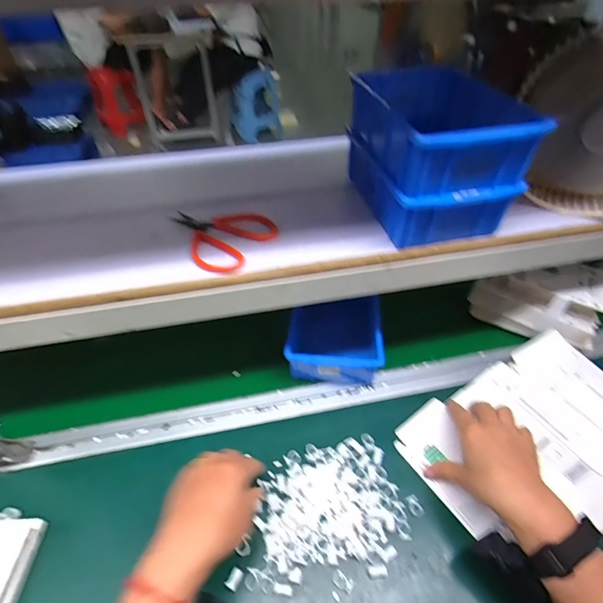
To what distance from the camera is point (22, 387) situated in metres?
0.541

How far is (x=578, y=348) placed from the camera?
559mm

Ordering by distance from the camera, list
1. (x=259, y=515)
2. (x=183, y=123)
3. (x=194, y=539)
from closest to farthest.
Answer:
1. (x=194, y=539)
2. (x=259, y=515)
3. (x=183, y=123)

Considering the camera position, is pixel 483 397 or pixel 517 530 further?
pixel 483 397

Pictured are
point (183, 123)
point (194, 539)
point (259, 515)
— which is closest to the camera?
point (194, 539)

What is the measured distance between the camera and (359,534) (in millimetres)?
409

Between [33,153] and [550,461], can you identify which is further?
[33,153]

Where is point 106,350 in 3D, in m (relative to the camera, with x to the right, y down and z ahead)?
(-0.314, 0.079, 0.609)

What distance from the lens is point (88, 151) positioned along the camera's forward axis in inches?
97.13

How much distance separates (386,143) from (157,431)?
17.89 inches

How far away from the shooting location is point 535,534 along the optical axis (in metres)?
0.340

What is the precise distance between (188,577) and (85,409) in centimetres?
39.3

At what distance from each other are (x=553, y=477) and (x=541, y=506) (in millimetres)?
121

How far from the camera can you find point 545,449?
0.452 metres

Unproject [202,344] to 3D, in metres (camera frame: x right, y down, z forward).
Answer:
(-0.168, 0.074, 0.644)

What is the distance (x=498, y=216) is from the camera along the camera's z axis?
1.322 feet

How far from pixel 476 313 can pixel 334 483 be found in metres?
0.370

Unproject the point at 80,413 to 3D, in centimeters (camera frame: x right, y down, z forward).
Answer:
(-34.2, 17.4, 58.6)

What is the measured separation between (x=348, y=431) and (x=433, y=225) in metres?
0.284

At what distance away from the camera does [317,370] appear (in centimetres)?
54.5

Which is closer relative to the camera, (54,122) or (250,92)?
(54,122)

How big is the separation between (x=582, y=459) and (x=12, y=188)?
819 mm

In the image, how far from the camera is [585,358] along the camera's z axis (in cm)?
53.2
